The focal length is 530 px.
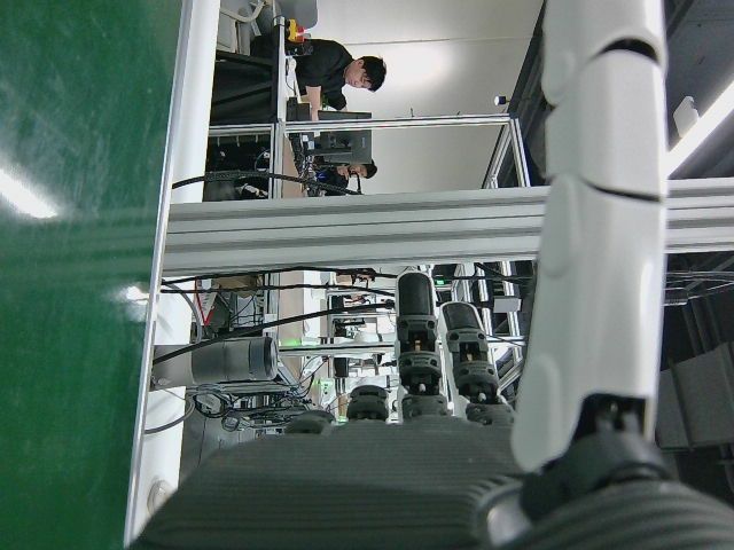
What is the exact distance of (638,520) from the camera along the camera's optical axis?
0.07 m

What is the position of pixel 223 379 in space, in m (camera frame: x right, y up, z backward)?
(-0.253, -0.176, -0.925)

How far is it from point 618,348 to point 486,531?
0.03m

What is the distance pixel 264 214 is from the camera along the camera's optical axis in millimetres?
477

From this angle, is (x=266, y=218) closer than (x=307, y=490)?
No

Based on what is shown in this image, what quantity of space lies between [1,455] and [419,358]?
5.72 inches

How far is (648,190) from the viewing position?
7.6cm

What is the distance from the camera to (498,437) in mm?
98

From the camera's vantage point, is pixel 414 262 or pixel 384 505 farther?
pixel 414 262

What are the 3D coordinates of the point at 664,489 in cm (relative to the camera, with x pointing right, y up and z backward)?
(3.8, -2.7, -6.7)

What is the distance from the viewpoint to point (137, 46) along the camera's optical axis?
11.28 inches

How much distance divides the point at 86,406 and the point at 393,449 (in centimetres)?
17.5

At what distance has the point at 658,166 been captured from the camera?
77 millimetres

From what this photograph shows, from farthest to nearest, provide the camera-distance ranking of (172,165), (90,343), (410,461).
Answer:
(172,165) → (90,343) → (410,461)

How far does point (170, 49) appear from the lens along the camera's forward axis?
34.6 cm

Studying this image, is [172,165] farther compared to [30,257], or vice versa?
[172,165]

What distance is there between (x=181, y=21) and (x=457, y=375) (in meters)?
0.32

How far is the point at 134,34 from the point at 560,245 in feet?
0.93

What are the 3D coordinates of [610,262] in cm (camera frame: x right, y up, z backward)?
(3.4, 0.2, -7.4)

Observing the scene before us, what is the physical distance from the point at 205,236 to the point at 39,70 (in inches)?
11.17

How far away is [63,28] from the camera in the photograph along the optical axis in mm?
207

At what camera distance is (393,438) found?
100mm

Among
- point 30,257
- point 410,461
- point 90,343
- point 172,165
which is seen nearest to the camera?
point 410,461
